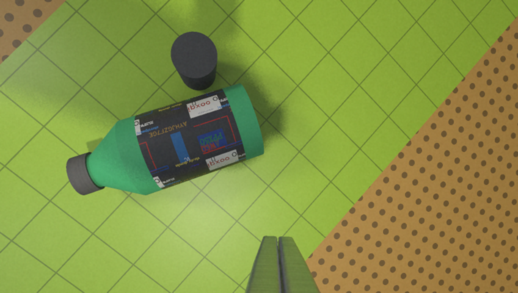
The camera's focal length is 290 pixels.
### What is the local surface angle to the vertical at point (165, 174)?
Approx. 54 deg.

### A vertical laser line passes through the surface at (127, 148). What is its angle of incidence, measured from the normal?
Approx. 16 deg.

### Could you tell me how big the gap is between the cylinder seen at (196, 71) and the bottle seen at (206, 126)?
Approx. 0.7cm.

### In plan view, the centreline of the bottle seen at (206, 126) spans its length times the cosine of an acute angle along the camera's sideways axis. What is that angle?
Approx. 18 deg.

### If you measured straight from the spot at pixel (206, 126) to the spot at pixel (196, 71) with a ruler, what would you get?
Approx. 3.8cm.

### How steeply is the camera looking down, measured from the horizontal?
Approx. 80 deg.

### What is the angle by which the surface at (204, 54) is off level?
Approx. 0 deg.

